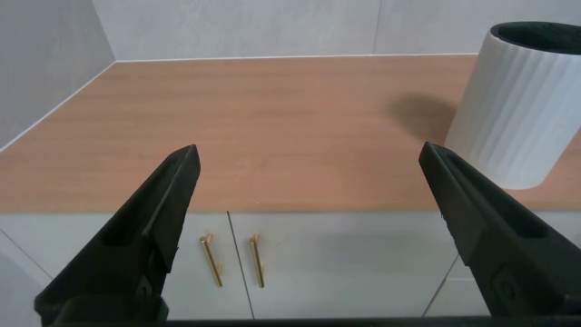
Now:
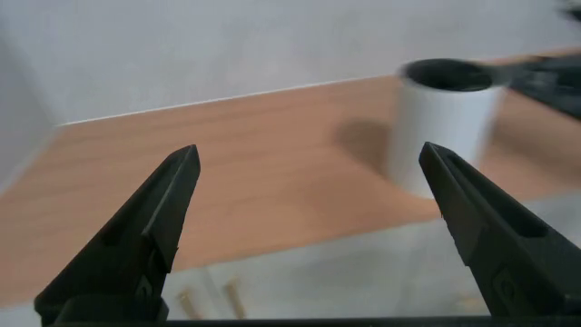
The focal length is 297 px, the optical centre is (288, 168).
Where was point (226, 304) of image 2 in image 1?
[246, 260]
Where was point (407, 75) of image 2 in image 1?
[497, 33]
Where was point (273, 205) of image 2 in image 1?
[311, 164]
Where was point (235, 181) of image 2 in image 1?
[274, 135]
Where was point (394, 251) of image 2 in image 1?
[437, 238]
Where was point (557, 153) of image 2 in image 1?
out of view
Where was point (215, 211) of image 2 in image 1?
[249, 160]
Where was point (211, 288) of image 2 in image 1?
[232, 239]
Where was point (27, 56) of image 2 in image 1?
out of view
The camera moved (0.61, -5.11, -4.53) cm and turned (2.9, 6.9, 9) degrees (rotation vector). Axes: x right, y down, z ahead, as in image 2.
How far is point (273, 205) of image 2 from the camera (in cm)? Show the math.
In image 1: (311, 164)
Lens distortion: small
Corrected for the turn = (311, 164) rotated by (-2.9, -6.9, -9) degrees = (276, 178)
Shift in y = 178 - 205 = -27 px
Pixels from centre = 178 - 168 = 10 px
Depth = (focal length × move down - pixels from centre × move ahead) / shift = (297 × (-5.11) - 10 × (-4.53)) / (-27) = (-1517.67 - (-45.3)) / (-27) = -1472.37 / (-27) = 54.5 cm
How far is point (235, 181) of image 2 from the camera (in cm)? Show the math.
In image 1: (274, 135)
Lens distortion: small
Corrected for the turn = (274, 135) rotated by (-2.9, -6.9, -9) degrees = (234, 155)
Shift in y = 155 - 181 = -26 px
Pixels from centre = 155 - 168 = -13 px
Depth = (focal length × move down - pixels from centre × move ahead) / shift = (297 × (-5.11) - (-13) × (-4.53)) / (-26) = (-1517.67 - 58.89) / (-26) = -1576.56 / (-26) = 60.6 cm
